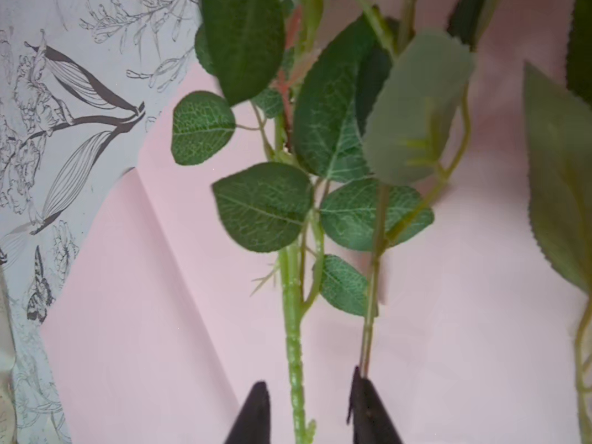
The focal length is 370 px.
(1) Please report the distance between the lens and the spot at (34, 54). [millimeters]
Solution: About 360 mm from the camera.
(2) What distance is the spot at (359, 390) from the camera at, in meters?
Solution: Estimated at 0.09 m.
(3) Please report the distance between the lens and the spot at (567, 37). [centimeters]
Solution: Somewhere near 11 cm.
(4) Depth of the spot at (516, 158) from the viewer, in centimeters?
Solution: It's roughly 12 cm from the lens.
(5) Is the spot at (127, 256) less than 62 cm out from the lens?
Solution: Yes
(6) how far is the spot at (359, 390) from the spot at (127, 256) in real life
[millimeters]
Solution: Best guess: 242 mm.
